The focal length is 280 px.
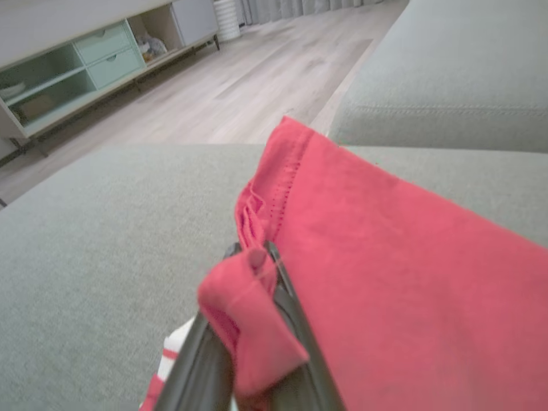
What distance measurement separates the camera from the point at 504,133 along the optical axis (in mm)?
387

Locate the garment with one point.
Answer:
(407, 245)

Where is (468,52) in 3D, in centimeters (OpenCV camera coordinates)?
(30.2, -23.7, 47.1)

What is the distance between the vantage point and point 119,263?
215 millimetres

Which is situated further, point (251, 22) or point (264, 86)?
point (251, 22)

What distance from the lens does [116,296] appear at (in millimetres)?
189

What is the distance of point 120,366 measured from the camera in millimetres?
149

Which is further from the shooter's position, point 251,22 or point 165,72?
point 251,22

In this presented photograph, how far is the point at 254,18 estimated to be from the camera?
346.1 centimetres

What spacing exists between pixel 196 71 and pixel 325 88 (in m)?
1.316

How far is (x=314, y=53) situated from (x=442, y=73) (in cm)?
173.2

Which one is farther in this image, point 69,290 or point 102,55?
point 102,55

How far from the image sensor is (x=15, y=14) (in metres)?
1.578

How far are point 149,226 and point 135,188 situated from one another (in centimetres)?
9.1

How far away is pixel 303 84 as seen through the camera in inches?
62.18

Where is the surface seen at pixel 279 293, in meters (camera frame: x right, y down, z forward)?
(0.002, 0.024, 0.076)

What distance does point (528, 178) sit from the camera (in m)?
0.222

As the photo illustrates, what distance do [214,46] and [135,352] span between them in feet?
10.950
